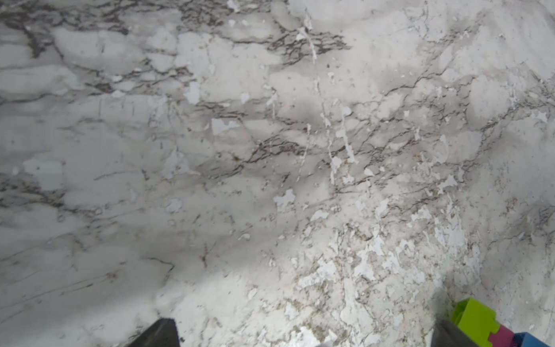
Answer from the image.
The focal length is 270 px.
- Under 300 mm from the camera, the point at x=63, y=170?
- yes
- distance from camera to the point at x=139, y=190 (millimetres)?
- roughly 154 mm
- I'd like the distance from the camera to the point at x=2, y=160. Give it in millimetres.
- roughly 139 mm
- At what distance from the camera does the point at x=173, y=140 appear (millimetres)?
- roughly 163 mm
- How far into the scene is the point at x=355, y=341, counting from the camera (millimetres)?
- roughly 184 mm
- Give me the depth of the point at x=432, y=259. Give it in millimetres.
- roughly 214 mm
